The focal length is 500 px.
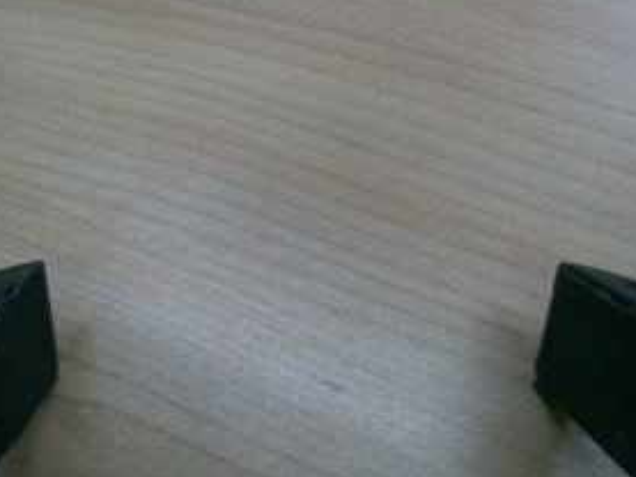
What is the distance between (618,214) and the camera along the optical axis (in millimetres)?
121

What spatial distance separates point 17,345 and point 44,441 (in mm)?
27

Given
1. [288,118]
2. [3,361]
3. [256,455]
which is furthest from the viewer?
[288,118]

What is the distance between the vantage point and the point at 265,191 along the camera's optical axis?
0.114 metres

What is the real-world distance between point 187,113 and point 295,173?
32 mm

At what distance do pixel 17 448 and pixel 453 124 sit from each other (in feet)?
0.389

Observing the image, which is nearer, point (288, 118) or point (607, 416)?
point (607, 416)

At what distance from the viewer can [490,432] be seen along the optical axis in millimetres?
95

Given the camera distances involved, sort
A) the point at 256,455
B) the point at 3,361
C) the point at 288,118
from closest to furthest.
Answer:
the point at 3,361 < the point at 256,455 < the point at 288,118

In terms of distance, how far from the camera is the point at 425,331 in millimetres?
102

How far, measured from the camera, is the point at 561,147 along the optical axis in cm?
12.9

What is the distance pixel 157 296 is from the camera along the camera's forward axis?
0.325 feet

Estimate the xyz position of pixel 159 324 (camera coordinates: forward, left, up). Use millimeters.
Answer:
(96, 32, -17)

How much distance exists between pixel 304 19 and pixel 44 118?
0.076 m

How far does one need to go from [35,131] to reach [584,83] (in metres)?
0.141

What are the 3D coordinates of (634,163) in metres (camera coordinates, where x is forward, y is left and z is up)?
(0.129, -0.074, 0.018)

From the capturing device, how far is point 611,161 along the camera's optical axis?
0.128 m

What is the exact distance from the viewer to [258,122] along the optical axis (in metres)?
0.123

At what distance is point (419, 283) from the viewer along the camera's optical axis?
0.107m

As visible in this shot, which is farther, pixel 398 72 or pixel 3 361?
pixel 398 72

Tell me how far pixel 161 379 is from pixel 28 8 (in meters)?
0.116

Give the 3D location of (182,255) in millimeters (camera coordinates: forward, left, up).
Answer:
(104, 29, -4)

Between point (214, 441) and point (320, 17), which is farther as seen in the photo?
point (320, 17)
